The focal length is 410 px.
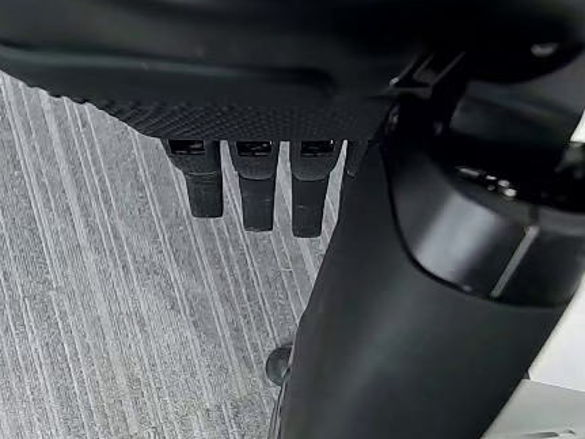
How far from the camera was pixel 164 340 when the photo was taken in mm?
570

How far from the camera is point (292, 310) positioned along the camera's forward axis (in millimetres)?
590

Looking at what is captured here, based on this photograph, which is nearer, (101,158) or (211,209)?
(211,209)

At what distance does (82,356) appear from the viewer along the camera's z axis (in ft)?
1.83

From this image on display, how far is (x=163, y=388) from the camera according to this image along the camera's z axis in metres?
0.56

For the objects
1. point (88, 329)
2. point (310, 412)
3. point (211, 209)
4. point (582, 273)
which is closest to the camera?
point (582, 273)

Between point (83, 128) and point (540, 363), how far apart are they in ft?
2.36

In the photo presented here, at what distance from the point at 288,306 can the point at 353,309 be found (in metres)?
0.54

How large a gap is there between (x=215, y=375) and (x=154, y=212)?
244 millimetres

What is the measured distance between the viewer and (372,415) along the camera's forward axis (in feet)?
0.22

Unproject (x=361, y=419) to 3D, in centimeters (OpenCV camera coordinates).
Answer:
(1.1, 3.2, 6.7)

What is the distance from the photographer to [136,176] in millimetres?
593

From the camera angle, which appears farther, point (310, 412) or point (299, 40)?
point (310, 412)

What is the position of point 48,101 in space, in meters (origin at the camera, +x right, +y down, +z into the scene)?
(-0.350, -0.170, 0.595)

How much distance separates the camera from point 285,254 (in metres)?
0.60

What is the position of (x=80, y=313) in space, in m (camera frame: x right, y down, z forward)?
(-0.288, 0.128, 0.564)

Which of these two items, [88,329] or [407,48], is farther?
[88,329]

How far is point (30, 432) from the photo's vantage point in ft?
1.80

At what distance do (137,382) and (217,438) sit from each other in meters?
0.13

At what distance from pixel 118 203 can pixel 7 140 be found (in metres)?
0.18

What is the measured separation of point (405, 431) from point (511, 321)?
0.03 meters

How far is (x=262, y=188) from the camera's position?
17.4 centimetres

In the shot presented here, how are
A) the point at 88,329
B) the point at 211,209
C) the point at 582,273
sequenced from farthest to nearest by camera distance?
the point at 88,329 → the point at 211,209 → the point at 582,273
